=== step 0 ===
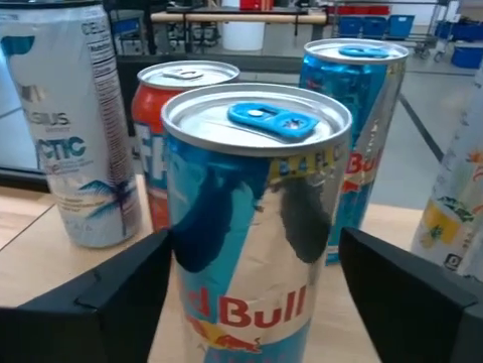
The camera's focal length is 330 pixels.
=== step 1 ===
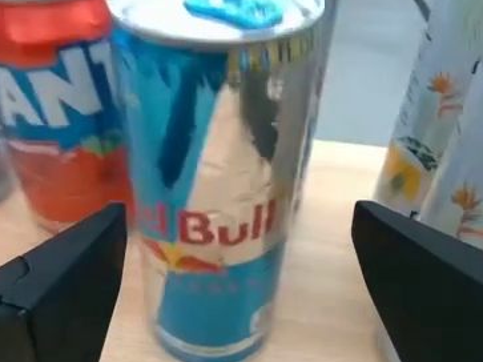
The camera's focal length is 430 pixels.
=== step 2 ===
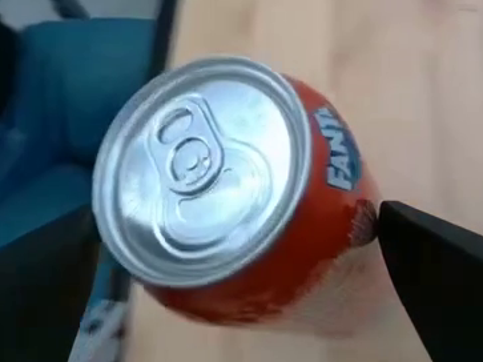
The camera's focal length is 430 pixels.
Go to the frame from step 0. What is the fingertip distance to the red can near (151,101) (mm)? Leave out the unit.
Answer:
97
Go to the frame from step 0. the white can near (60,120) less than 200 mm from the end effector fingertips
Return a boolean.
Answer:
true
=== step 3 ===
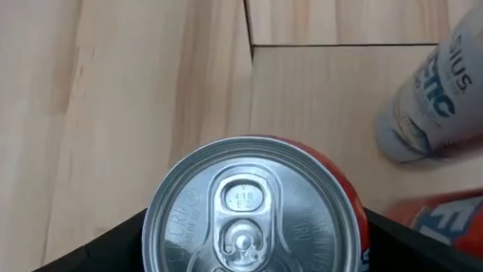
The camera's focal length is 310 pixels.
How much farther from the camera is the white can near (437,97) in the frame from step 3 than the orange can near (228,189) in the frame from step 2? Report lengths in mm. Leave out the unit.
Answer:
44
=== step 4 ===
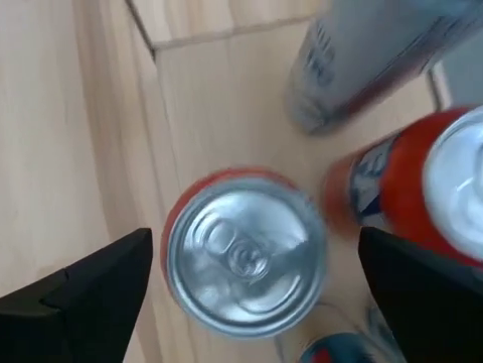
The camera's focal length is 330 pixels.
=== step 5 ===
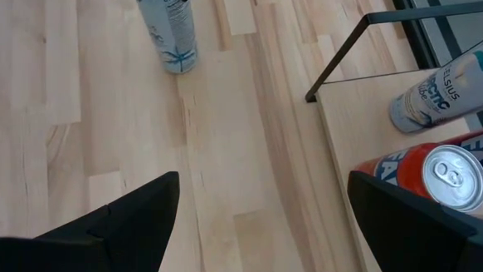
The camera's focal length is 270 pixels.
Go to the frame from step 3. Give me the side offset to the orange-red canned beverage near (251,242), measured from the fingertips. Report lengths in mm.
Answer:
5 left
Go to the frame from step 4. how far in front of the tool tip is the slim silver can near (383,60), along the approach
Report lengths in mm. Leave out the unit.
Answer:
31
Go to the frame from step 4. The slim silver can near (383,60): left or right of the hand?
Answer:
right
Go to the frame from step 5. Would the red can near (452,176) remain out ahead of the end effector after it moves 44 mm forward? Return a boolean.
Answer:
true
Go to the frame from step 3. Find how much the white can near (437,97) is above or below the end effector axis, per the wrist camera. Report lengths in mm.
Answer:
37 up
